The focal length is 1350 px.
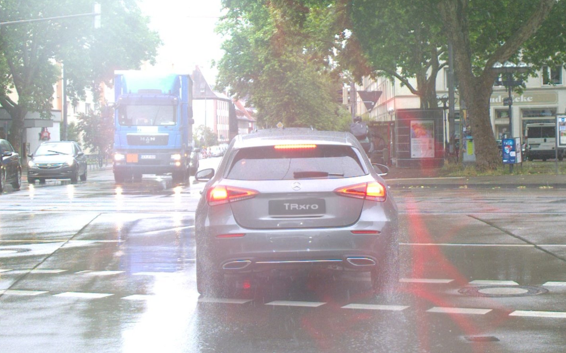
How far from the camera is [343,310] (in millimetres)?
11034

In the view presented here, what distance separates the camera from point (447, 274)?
10.9m

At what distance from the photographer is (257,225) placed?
435 inches

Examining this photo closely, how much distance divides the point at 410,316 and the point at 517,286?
1.63m

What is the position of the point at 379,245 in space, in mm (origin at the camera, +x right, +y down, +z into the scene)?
(787, 556, 11018)

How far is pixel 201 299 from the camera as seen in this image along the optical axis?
36.6ft

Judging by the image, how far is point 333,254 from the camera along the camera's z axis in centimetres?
1101

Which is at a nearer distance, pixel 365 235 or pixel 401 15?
pixel 365 235

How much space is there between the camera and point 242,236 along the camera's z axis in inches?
436

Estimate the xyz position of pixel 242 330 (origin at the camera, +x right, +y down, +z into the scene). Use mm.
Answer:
(-332, 1262, 11152)

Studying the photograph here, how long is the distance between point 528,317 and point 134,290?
10.3ft

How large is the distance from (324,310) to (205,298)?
0.97 metres

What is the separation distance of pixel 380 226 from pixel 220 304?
4.80ft

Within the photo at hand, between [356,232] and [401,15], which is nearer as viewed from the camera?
[356,232]

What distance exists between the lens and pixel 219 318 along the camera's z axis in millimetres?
11068

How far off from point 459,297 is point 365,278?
84 centimetres

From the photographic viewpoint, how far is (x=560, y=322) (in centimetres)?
1020

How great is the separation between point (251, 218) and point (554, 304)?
8.50ft

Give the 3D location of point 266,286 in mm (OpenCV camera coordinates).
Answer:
(-133, 892, 11026)

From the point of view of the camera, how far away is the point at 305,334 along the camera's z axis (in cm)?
1103
